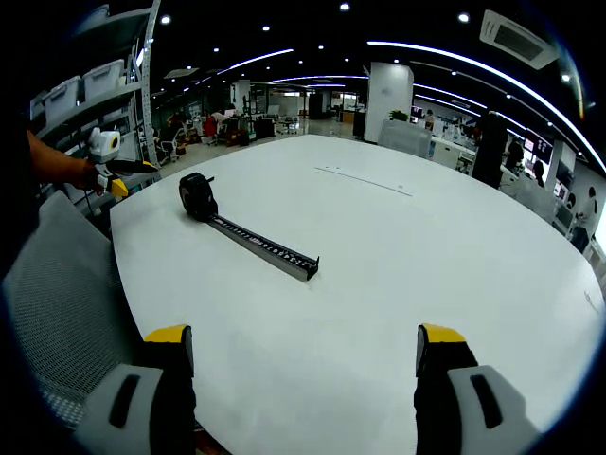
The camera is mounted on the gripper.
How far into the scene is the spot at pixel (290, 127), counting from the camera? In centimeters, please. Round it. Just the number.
511
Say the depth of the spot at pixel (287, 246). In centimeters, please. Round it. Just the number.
30
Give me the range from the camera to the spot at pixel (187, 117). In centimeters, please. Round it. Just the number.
469
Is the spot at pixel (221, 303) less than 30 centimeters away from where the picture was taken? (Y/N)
Y
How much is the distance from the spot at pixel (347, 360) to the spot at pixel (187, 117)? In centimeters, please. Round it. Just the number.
705
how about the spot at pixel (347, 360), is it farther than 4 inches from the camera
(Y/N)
Y
